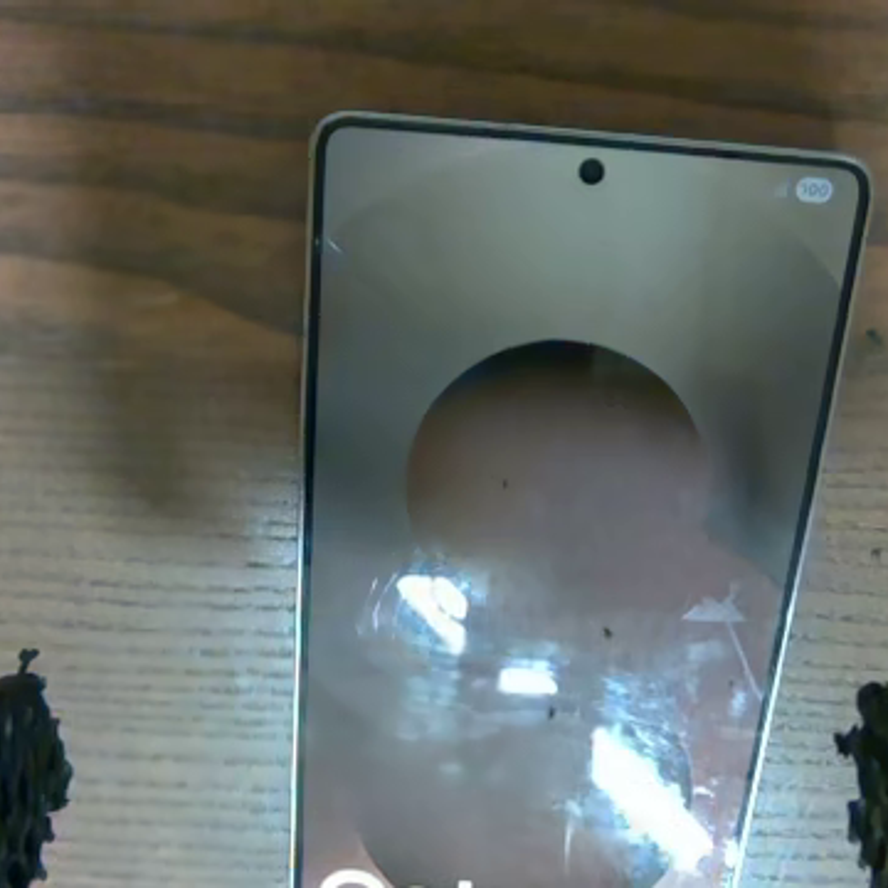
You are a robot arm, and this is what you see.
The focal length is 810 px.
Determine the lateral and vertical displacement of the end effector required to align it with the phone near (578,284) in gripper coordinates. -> You'd move 1.6 centimeters right and 4.1 centimeters up.
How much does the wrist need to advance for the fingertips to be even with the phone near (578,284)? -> 4.9 centimeters forward.
